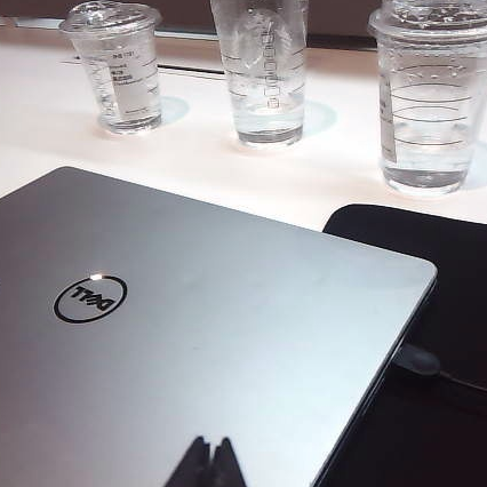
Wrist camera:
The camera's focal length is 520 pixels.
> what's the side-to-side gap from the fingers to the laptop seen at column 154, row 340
Left by 5.0 centimeters
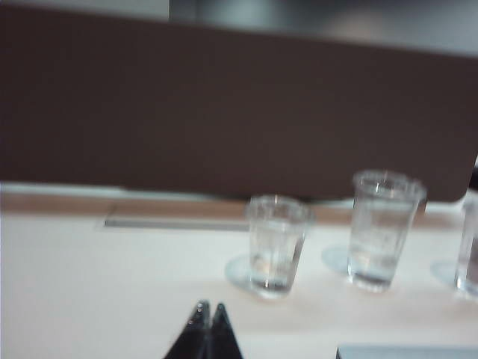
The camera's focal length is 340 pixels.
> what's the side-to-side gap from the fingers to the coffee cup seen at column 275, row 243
Right by 4.6 centimeters
